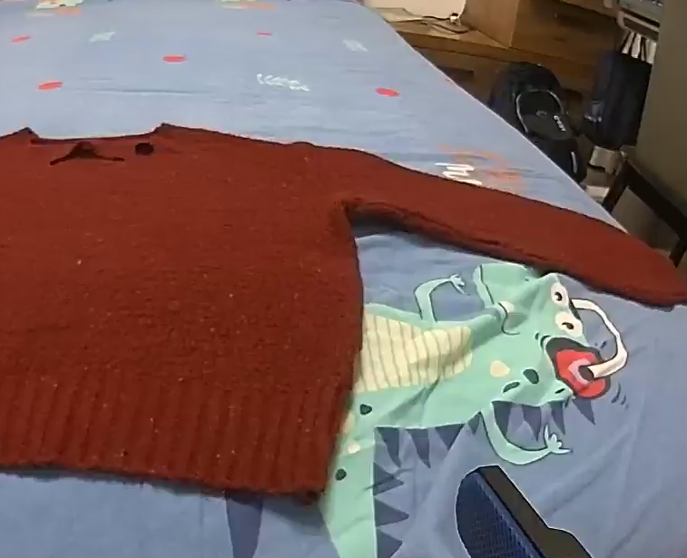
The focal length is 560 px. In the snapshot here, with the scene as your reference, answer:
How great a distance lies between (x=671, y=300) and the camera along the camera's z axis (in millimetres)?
494

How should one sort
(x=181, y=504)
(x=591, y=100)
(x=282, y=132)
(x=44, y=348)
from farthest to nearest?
(x=591, y=100), (x=282, y=132), (x=44, y=348), (x=181, y=504)

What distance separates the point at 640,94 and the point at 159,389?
191.5cm

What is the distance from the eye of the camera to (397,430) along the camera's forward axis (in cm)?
32.6

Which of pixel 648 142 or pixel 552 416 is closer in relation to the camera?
pixel 552 416

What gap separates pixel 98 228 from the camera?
0.417m

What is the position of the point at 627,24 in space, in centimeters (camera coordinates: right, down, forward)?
(96.3, -81.7, 153.3)

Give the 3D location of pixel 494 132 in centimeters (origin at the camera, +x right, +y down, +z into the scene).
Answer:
(22.2, -20.7, 77.2)

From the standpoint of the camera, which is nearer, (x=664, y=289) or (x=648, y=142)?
(x=664, y=289)

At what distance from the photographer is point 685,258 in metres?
1.428

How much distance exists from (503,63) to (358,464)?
6.075 ft

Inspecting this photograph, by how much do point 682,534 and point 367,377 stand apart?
24.1cm

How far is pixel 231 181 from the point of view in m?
0.502

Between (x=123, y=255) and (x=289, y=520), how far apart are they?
23.5cm

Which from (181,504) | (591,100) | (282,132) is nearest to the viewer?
(181,504)

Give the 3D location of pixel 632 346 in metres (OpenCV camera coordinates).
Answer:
(0.245, 0.051, 0.425)

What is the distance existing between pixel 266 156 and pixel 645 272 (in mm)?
407

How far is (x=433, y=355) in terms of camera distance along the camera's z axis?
376mm

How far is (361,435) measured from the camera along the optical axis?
1.044 ft

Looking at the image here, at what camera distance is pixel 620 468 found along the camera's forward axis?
1.068ft

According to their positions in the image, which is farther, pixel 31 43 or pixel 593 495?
pixel 31 43

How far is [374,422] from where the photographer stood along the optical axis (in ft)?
1.072

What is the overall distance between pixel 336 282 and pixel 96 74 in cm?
60.4
